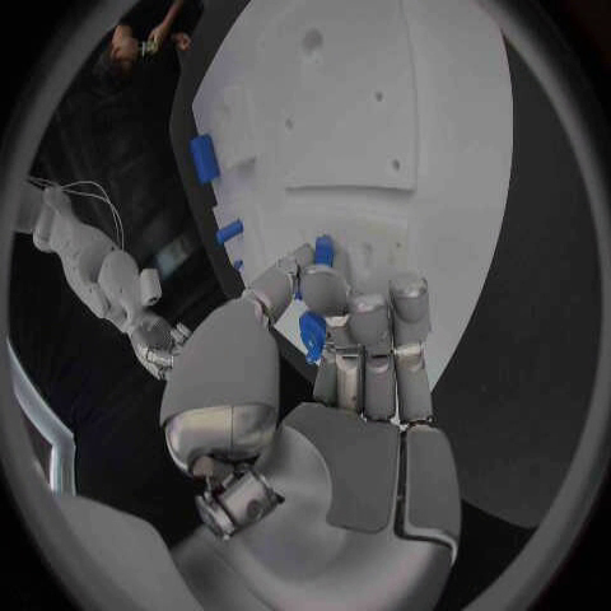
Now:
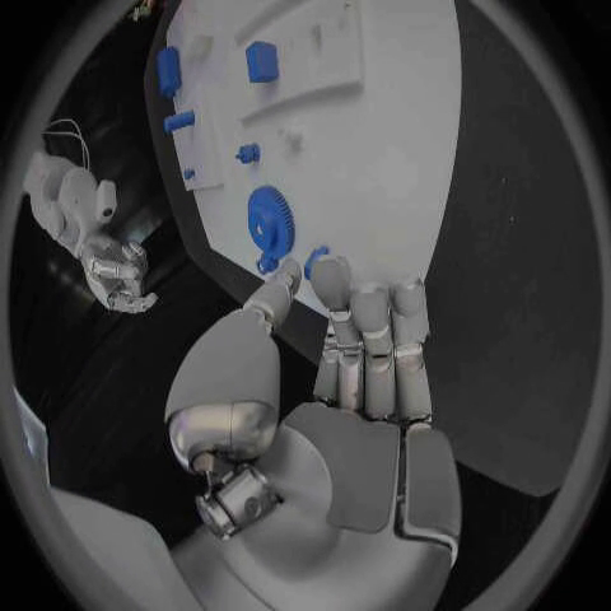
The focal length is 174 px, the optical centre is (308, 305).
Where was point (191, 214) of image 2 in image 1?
[230, 274]
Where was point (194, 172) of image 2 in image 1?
[240, 263]
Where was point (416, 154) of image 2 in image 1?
[428, 350]
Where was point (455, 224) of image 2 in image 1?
[447, 382]
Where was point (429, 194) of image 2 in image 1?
[432, 370]
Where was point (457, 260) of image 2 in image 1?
[447, 397]
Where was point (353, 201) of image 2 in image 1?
hidden
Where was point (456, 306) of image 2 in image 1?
[445, 415]
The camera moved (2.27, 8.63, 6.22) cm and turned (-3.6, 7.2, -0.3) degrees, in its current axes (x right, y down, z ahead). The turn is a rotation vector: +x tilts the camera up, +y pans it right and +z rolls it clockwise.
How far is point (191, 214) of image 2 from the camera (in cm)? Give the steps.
Match in image 1: (230, 274)
Lens distortion: too large to triangulate
Depth by eye ≈ 36.0 cm
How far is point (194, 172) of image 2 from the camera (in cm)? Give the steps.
Match in image 1: (240, 263)
Lens distortion: too large to triangulate
Depth by eye ≈ 19.9 cm
